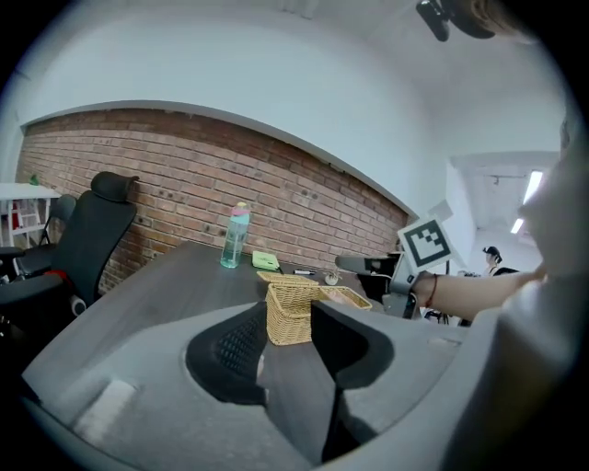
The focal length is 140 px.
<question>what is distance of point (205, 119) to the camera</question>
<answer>56.8 cm</answer>
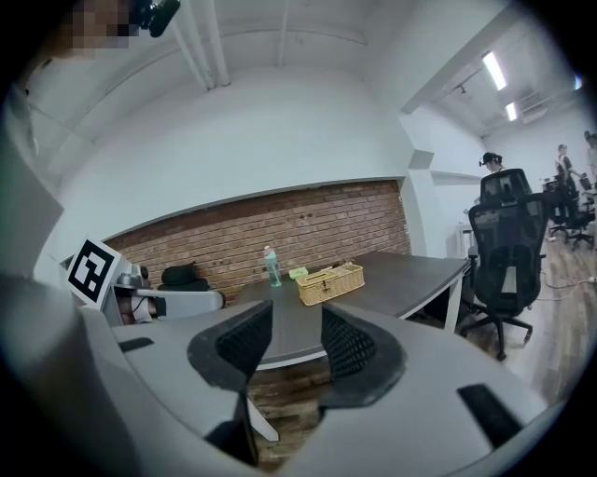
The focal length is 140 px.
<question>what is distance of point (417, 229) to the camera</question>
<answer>121.8 cm</answer>
